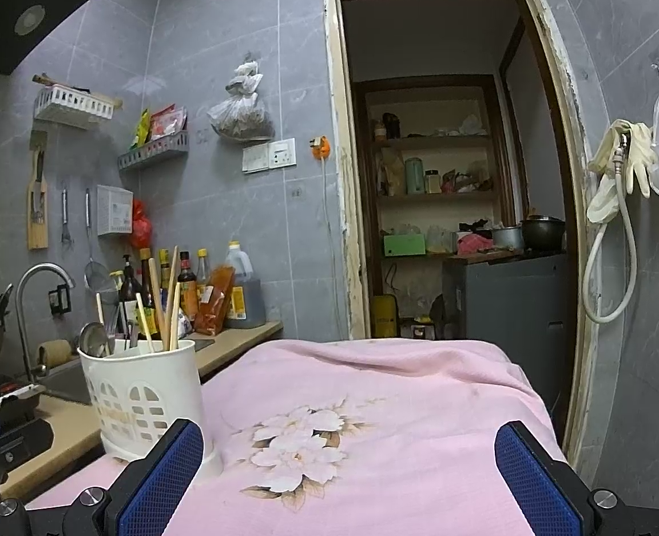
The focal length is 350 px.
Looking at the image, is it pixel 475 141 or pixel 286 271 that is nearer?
pixel 286 271

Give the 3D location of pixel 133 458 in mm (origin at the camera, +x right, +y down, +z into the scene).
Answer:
(-203, 183, 277)

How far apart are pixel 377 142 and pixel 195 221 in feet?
4.84

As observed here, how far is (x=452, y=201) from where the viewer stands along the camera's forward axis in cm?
219.0

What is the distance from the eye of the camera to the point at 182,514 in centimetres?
21.5

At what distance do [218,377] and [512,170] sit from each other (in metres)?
2.06

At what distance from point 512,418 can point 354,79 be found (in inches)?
92.26

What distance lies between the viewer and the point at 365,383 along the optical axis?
48.3cm

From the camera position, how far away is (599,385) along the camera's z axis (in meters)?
0.81

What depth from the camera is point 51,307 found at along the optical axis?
76.2cm

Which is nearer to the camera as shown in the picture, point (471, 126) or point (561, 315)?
point (561, 315)

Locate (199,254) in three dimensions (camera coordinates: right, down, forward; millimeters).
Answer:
(-412, -51, 1066)

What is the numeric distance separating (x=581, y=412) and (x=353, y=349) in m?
0.86

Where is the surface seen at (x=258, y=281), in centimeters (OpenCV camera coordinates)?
(-20.7, 3.7, 101.8)

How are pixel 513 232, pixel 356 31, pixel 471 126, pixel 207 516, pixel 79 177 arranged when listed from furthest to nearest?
pixel 471 126 → pixel 356 31 → pixel 513 232 → pixel 79 177 → pixel 207 516

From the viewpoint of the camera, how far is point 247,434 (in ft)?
1.19

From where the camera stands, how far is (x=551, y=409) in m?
1.17

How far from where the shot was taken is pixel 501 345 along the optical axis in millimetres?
1242

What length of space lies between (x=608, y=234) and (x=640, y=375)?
417mm

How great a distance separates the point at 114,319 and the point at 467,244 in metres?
1.78

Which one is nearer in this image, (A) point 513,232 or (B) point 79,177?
(B) point 79,177

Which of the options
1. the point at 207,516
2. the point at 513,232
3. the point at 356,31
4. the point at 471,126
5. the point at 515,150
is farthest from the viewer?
the point at 471,126

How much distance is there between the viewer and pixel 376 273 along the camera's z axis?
2.19 m
